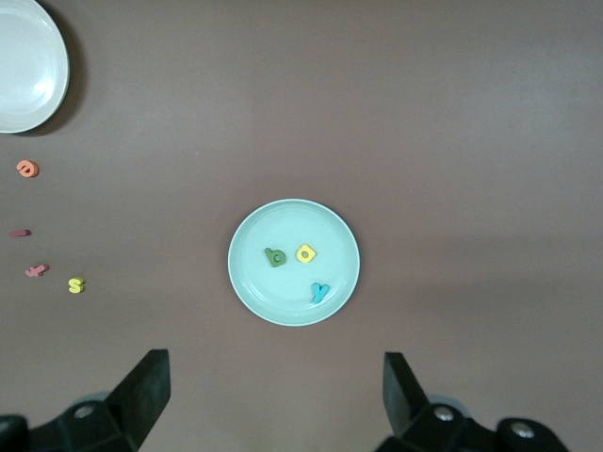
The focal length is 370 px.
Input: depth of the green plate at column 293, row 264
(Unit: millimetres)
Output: Maybe 569 millimetres.
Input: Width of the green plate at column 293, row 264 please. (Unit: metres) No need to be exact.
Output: 0.20 metres, roughly.
